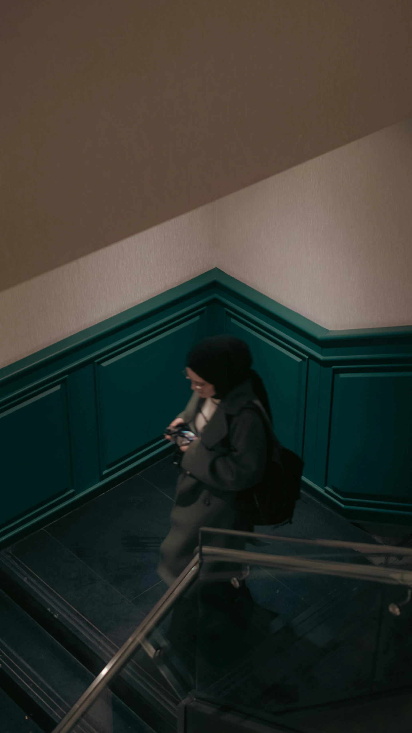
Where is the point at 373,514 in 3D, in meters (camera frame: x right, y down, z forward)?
(1.18, 1.04, 5.01)

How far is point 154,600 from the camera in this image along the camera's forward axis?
4473 mm

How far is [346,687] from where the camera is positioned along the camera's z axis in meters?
3.36

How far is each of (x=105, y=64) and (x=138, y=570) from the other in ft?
12.9

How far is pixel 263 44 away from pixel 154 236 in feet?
11.4

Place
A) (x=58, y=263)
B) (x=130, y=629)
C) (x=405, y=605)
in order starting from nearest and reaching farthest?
(x=58, y=263) < (x=405, y=605) < (x=130, y=629)

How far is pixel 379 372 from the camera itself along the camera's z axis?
4.60 m

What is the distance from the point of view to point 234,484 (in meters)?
3.63

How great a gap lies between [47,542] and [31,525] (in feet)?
0.52

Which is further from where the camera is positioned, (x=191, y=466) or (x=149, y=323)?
(x=149, y=323)

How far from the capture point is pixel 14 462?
4.58 meters

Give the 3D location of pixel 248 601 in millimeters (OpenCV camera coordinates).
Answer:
(255, 1390, 4238)

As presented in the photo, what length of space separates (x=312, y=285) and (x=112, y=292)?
1342 millimetres

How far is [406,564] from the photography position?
3.57 metres

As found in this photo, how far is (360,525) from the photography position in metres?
5.11

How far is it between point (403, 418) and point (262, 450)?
4.67 feet

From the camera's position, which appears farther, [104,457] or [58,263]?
[104,457]

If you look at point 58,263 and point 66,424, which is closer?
point 58,263

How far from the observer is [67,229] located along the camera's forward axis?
1.33 metres

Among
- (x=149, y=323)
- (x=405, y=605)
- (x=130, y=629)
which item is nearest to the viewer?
(x=405, y=605)

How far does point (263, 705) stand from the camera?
3434 mm

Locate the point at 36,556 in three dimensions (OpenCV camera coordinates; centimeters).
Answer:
(-114, 128, 482)

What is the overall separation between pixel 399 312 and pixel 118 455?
2.26 meters
